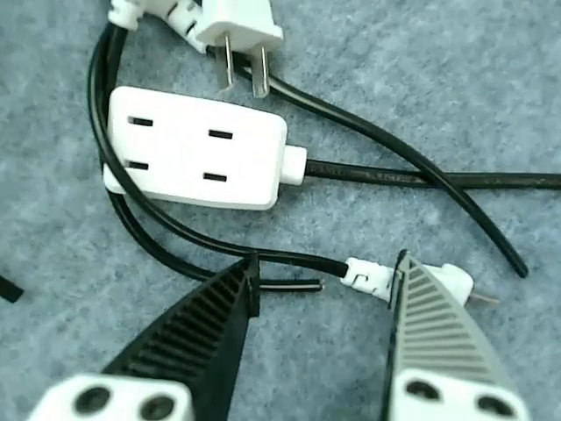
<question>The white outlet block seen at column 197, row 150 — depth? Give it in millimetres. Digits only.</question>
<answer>113</answer>
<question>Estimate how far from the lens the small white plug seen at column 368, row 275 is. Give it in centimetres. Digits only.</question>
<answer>12.5</answer>
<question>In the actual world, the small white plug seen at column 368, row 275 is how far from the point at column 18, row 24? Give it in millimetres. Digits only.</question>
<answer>137</answer>
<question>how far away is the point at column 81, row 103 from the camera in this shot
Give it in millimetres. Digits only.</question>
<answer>129</answer>
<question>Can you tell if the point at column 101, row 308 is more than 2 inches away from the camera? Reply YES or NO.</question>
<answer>YES</answer>
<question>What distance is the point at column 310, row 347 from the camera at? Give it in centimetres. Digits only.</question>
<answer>14.2</answer>
